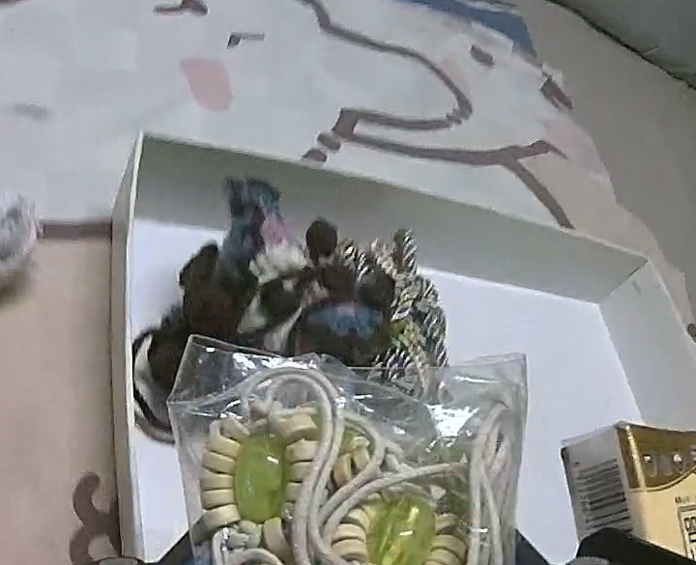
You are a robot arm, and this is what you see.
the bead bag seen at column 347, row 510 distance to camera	0.13 meters
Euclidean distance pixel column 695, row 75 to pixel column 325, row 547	1.00 meters
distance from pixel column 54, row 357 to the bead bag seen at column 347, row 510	0.17 meters
